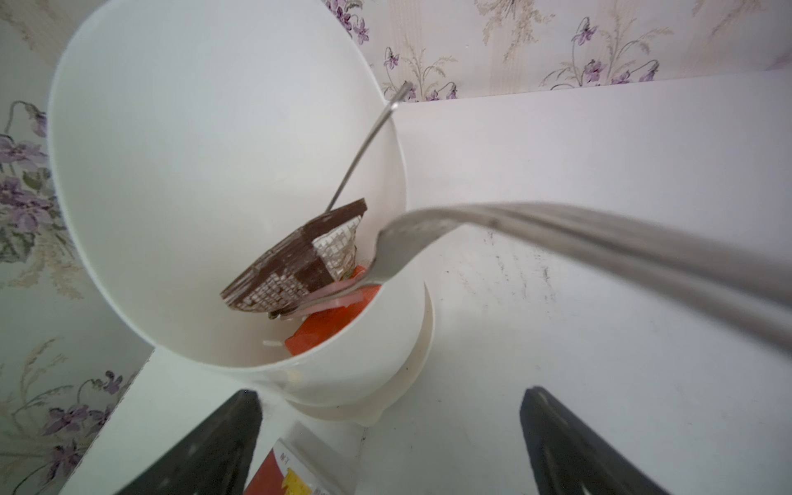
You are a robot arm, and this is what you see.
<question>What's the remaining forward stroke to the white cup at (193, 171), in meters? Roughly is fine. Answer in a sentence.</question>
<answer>Along the tool axis, the white cup at (193, 171) sits beyond the tool tip by 0.07m.</answer>
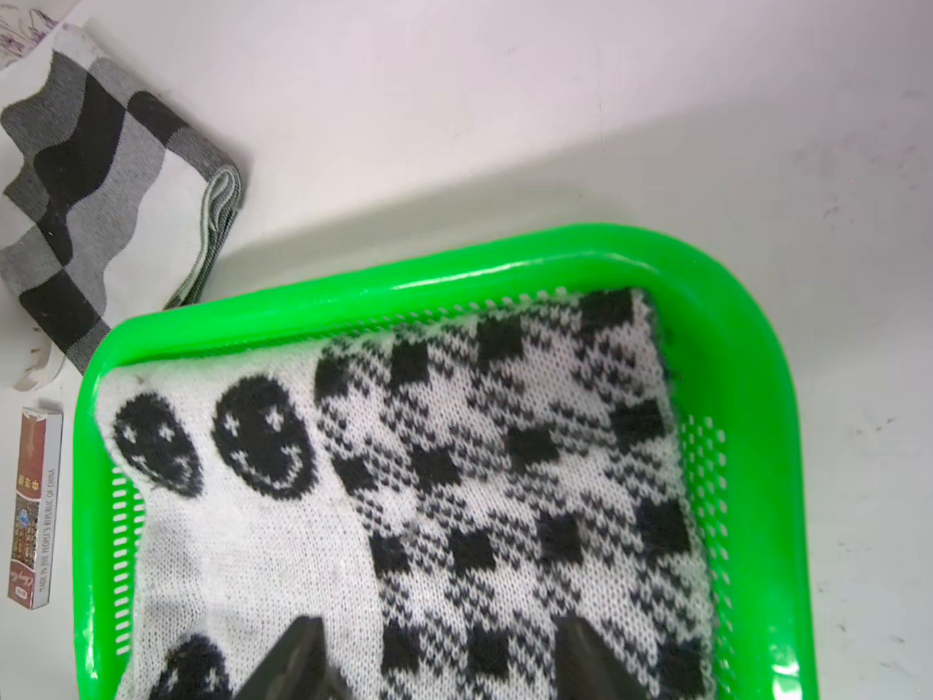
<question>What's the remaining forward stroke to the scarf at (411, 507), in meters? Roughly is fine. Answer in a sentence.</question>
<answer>Along the tool axis, the scarf at (411, 507) sits beyond the tool tip by 0.09m.</answer>
